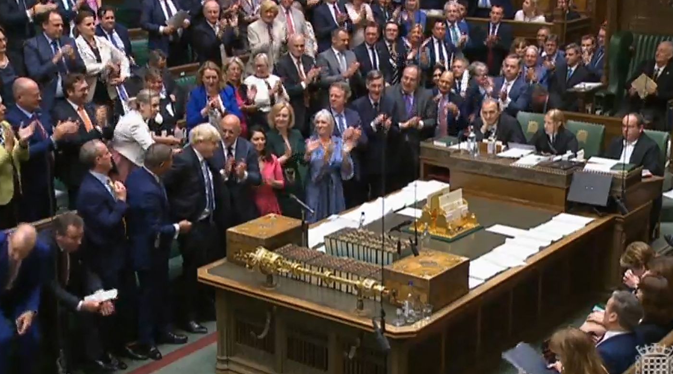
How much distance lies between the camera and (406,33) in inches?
379

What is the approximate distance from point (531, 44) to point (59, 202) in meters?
5.37

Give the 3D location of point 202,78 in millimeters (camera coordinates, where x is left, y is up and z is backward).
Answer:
(889, 720, -6925)

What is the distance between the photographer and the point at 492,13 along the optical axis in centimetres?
1030

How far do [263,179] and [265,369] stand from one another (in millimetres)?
1436

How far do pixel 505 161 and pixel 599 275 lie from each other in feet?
3.07

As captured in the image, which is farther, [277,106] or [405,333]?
[277,106]

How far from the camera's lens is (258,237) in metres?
5.39

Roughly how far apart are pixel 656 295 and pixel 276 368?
191 cm

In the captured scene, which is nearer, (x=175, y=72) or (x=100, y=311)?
(x=100, y=311)

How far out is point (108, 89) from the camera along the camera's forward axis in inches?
273

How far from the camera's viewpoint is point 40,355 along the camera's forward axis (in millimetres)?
5295

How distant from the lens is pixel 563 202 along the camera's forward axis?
6547 millimetres

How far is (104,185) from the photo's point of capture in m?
5.34

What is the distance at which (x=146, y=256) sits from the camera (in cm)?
557

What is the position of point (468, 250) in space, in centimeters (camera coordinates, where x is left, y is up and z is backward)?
(-73, -35, -578)

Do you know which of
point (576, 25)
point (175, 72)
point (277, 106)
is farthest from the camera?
point (576, 25)

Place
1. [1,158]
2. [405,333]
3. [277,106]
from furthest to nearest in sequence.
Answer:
[277,106] → [1,158] → [405,333]

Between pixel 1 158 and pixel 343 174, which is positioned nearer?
pixel 1 158

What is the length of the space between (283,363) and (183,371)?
0.62 m

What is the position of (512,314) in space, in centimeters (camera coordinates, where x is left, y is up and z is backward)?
(-97, -70, -576)

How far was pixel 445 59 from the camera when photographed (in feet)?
30.4

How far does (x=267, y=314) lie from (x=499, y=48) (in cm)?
574
